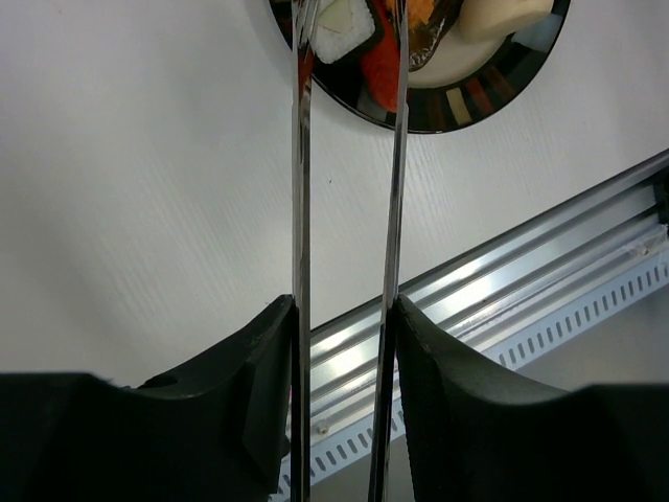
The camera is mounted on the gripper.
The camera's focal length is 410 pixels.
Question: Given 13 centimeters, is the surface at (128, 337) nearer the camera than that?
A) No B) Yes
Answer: A

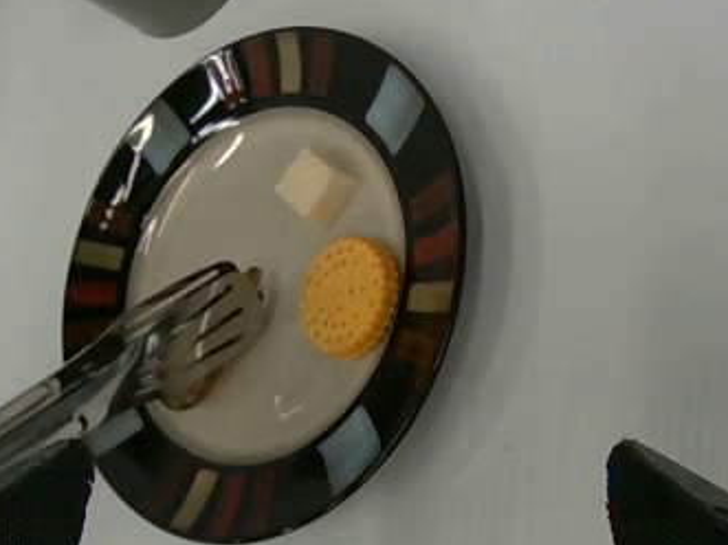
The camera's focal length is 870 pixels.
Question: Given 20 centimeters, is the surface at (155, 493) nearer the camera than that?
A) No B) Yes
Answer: A

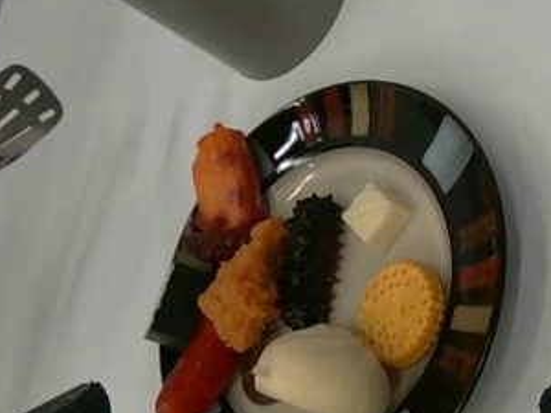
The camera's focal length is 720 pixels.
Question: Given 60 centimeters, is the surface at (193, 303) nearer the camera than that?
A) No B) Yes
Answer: B

